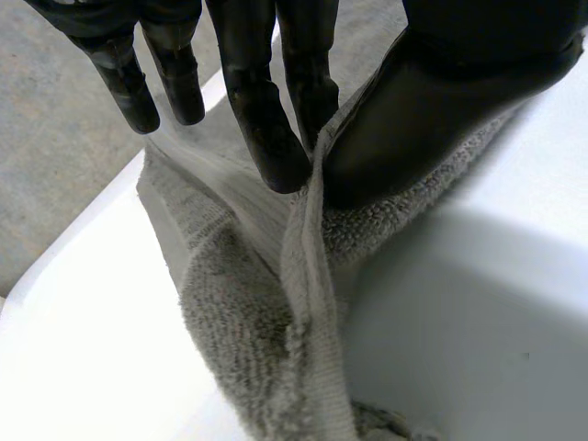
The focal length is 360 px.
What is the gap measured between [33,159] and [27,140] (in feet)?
0.094

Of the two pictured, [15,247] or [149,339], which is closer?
[149,339]

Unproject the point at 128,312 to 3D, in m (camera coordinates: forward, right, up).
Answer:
(0.283, -0.132, -0.071)

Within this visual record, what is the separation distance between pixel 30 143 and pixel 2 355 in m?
0.306

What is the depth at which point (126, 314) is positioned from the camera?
11.15 inches

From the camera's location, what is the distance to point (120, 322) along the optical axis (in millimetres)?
282

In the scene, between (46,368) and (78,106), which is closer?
(46,368)

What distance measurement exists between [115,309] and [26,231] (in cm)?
37.9

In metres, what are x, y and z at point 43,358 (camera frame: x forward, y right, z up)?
(0.323, -0.227, -0.122)

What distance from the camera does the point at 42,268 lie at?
20.10 inches

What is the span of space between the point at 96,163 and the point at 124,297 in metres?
0.367

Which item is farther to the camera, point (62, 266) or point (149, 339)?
point (62, 266)

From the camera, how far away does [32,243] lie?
1.857 feet

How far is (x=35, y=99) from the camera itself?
0.518m

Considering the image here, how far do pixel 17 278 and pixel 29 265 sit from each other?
2.6 centimetres

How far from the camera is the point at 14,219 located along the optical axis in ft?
1.787

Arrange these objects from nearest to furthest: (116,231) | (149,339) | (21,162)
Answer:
(149,339) → (116,231) → (21,162)

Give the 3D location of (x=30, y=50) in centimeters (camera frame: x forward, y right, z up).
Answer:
(50.0, -36.9, 24.3)

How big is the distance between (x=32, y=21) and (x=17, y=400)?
0.486 metres

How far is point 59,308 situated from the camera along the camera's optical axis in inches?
14.60

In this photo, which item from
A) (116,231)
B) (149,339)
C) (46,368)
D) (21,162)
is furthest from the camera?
(21,162)

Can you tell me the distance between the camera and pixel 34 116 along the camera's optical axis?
0.523m

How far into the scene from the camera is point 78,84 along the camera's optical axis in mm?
539
